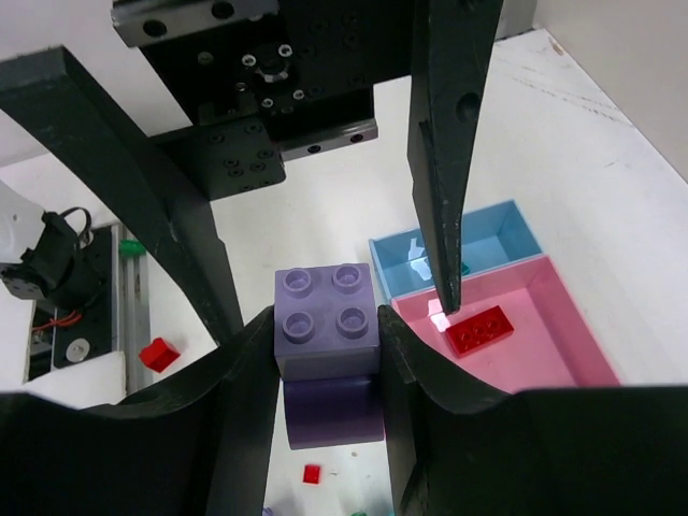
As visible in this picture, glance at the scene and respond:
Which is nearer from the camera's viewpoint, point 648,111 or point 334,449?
point 334,449

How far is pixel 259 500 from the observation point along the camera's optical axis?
10.3 cm

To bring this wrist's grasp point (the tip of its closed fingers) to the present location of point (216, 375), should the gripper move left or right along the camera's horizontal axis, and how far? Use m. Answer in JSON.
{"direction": "left", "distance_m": 0.021}

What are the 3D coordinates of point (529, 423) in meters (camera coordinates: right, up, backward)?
(0.014, -0.013, -0.033)

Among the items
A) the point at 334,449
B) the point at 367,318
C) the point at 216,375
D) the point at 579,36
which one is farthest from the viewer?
the point at 579,36

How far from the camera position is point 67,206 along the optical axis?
649 mm

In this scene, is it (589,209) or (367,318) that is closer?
(367,318)

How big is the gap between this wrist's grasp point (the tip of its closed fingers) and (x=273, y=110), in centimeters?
8.1

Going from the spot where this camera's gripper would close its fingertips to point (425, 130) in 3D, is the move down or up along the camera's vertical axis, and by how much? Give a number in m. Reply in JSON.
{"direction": "up", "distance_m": 0.065}

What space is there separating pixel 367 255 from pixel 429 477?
0.479 m

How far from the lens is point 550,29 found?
2.248 ft

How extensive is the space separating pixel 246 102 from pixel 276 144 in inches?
1.18

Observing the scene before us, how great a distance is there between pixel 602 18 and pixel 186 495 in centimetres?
73.1

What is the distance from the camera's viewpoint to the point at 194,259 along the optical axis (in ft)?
0.500

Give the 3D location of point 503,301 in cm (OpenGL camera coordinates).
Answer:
(17.9, -4.6, -48.1)

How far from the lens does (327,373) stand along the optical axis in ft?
0.433

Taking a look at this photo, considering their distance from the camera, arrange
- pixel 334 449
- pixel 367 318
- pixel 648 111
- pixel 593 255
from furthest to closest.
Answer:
pixel 648 111 → pixel 593 255 → pixel 334 449 → pixel 367 318

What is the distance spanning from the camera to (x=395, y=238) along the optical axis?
467 millimetres

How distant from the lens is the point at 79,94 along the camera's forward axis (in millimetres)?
111

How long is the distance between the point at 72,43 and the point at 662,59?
780 mm

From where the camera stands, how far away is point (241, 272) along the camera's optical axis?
0.552m

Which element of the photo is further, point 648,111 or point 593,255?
point 648,111

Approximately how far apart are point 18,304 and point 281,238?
0.375 meters

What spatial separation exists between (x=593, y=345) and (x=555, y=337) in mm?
66

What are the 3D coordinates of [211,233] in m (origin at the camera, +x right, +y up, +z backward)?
(-0.056, 0.011, -0.178)

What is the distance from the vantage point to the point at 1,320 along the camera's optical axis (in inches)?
22.32

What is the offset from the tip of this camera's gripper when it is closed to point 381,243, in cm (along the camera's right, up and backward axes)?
(4.4, 3.8, -31.9)
